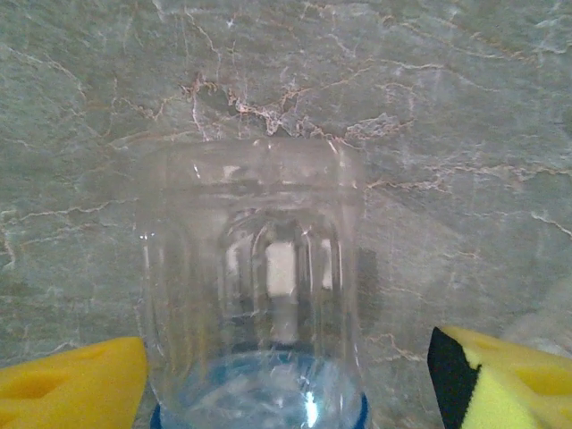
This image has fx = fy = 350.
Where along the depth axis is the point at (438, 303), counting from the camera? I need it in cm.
~14 cm.
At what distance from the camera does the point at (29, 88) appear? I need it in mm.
~130 mm.
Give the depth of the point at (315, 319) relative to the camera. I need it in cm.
~14 cm.
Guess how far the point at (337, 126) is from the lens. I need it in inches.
~5 in.
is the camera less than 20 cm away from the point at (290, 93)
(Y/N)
Y.
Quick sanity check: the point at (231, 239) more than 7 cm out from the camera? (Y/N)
Y.
